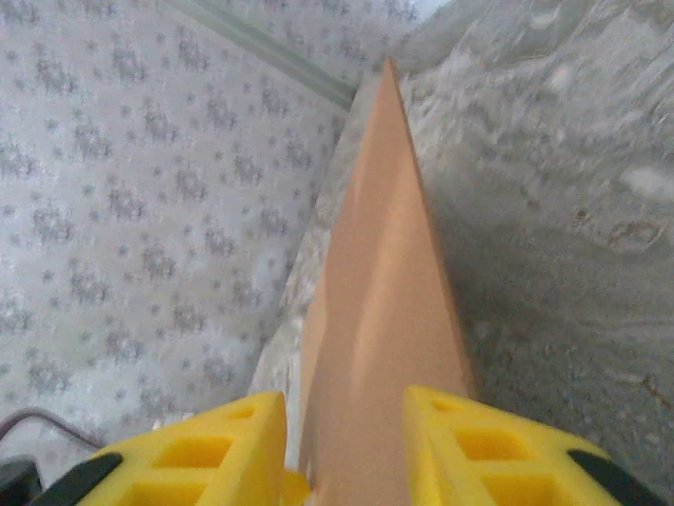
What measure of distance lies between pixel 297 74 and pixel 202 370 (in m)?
0.461

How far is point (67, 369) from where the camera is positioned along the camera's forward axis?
1.649 feet

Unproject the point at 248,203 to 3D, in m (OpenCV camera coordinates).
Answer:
(-0.134, -0.073, 0.608)

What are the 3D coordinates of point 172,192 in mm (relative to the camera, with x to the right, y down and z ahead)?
(-228, -84, 564)

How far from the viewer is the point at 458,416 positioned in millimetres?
75

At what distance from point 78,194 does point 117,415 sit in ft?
0.941

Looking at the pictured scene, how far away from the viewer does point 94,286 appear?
1.701 ft

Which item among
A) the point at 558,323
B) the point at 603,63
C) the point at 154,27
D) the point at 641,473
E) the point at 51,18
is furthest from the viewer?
the point at 154,27

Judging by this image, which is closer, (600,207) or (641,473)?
(641,473)

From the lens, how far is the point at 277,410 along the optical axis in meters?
0.084

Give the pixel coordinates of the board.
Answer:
(384, 316)

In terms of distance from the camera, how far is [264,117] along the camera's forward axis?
624 millimetres

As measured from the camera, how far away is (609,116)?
8.78 inches

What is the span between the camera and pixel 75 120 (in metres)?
0.515

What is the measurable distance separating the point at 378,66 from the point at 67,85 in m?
0.404

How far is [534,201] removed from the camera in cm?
24.7

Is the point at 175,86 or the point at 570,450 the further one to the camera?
the point at 175,86

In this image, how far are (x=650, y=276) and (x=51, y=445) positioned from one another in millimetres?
616
